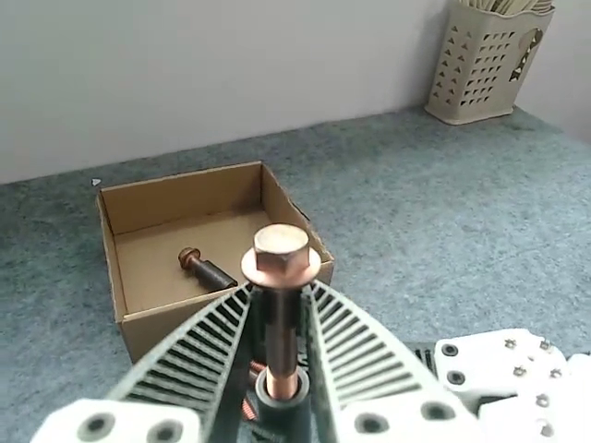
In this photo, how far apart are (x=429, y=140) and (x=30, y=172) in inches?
19.50

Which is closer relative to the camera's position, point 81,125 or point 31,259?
point 31,259

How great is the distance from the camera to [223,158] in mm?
506

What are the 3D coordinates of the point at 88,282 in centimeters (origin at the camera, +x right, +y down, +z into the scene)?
(-17.0, 5.1, 34.4)

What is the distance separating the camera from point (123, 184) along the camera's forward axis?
1.482 feet

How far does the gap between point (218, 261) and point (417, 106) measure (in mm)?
461

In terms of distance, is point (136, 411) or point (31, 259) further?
point (31, 259)

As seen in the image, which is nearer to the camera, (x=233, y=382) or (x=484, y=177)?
(x=233, y=382)

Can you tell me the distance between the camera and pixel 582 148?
0.61 m

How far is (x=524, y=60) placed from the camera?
61.9 centimetres

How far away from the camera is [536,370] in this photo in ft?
0.40

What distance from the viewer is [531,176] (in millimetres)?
532

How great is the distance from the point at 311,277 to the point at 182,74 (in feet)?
1.34

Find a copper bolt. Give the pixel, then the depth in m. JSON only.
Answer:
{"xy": [280, 277], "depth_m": 0.113}

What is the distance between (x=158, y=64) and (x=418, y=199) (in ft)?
1.05

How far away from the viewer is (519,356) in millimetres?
127

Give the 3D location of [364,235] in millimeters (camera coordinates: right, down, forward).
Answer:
(69, 15, 416)

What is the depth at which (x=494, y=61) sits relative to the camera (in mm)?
589

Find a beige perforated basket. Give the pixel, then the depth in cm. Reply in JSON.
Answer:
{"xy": [488, 57], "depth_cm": 58.0}
